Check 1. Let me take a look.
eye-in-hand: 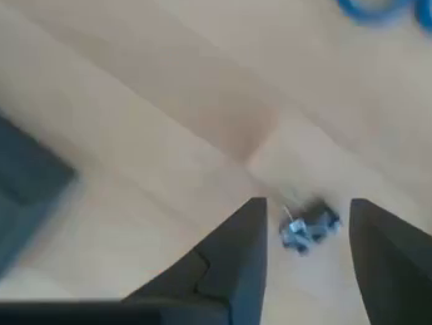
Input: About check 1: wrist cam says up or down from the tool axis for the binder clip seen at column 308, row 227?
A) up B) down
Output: B
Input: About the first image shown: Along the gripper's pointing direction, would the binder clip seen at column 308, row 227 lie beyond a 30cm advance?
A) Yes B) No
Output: B
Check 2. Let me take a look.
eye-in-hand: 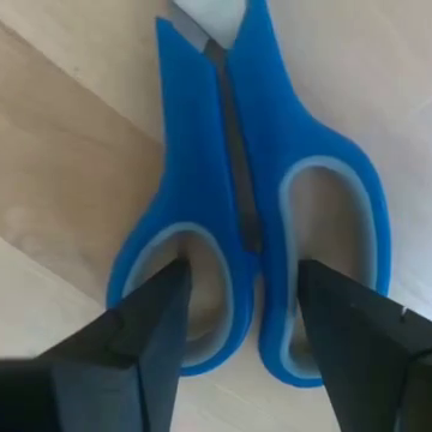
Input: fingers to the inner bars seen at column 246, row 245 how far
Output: 1.6cm
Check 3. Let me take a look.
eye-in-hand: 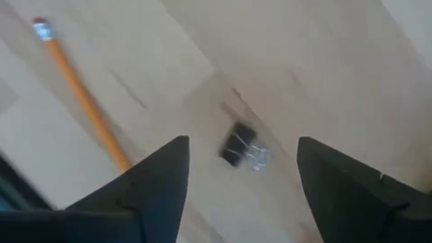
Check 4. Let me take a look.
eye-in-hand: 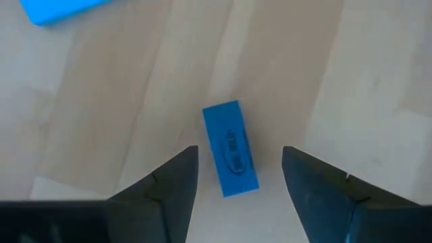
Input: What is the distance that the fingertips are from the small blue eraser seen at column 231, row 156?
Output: 1.3cm
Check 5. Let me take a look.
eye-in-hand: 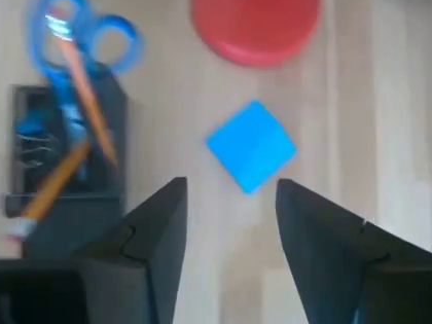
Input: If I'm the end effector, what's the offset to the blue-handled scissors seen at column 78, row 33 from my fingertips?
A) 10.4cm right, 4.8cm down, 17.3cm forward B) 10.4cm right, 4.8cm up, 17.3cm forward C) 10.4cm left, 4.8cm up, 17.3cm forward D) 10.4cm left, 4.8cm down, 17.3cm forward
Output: C
